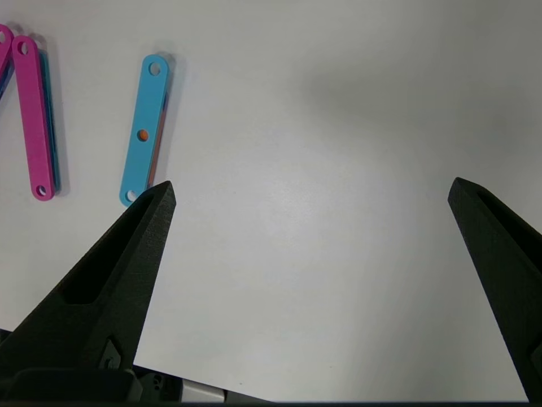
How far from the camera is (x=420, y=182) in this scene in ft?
0.87

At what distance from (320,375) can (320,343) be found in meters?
0.03

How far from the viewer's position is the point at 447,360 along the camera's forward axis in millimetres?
292

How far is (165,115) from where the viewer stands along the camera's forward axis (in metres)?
0.29

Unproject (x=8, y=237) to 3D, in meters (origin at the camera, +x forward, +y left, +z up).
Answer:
(0.349, 0.244, -0.031)

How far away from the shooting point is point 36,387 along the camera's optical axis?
0.202ft

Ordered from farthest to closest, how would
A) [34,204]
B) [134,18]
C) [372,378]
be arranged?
[34,204] → [372,378] → [134,18]

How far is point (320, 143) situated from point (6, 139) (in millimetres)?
270

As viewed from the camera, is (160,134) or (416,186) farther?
(160,134)

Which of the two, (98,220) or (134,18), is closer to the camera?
(134,18)

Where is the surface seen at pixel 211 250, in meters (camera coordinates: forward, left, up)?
(0.310, 0.050, -0.039)

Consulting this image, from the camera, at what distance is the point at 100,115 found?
30.2 cm

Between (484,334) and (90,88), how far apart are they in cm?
36.9

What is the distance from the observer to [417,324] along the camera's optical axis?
0.29 metres

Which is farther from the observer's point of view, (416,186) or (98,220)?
(98,220)

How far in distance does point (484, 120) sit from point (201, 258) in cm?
24.0

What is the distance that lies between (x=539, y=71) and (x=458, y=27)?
60 mm

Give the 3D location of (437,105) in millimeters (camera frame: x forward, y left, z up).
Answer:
(251, -115, 68)

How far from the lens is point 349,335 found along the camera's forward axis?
304 mm

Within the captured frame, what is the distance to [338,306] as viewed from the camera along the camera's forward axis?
0.983 feet

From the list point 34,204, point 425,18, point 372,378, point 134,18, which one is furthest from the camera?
point 34,204

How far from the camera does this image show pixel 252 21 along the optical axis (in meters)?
0.26

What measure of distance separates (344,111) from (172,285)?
0.677 ft
